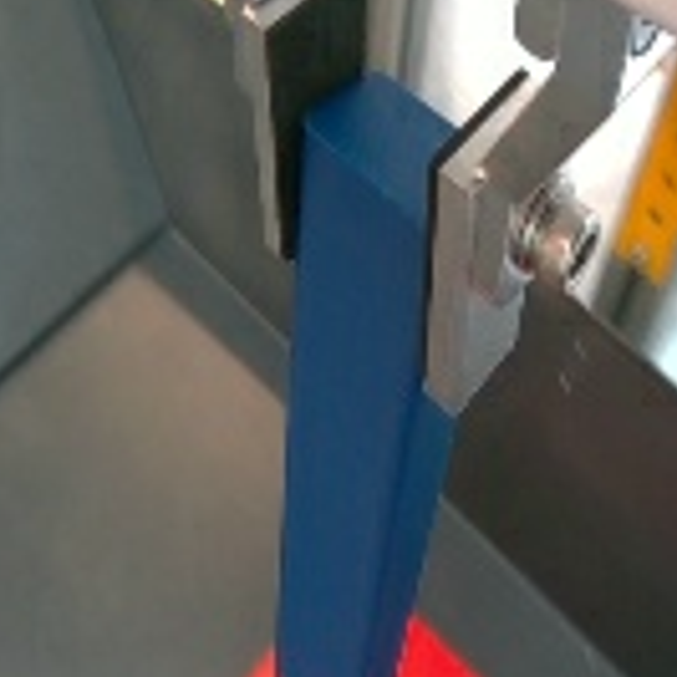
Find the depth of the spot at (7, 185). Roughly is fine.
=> Around 577 mm
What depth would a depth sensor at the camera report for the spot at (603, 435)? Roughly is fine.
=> Around 455 mm
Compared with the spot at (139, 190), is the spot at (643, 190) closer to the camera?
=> Yes
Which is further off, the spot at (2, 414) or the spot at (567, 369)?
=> The spot at (2, 414)
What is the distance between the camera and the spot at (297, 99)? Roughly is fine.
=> Around 141 mm
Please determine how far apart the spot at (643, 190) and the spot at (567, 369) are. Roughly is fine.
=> Around 83 mm
